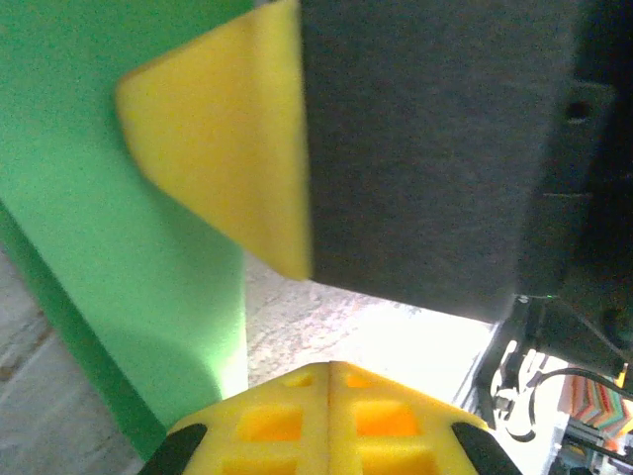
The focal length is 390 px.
How far are the gripper fingertips from the paper at pixel (108, 257)? Use cm. Tell me briefly.
Roughly 5.6 cm.
